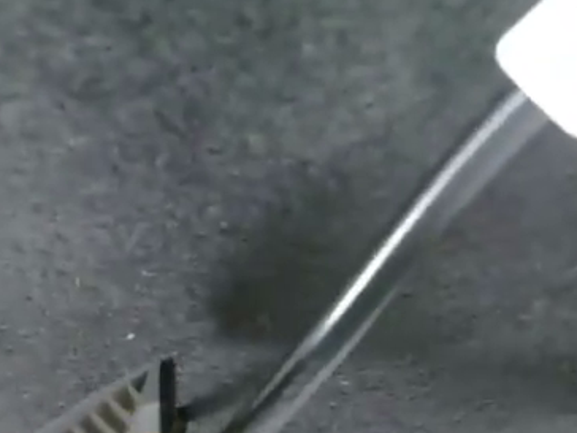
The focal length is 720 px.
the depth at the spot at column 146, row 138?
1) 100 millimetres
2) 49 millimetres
1)
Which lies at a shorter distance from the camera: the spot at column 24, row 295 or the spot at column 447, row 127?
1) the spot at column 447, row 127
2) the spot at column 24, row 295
1)
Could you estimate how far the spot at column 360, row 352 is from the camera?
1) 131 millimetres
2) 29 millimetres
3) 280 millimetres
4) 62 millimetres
1)
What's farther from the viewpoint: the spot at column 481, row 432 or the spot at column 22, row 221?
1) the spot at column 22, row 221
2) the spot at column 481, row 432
2)
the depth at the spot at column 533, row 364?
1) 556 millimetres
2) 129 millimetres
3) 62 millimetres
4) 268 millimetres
2)
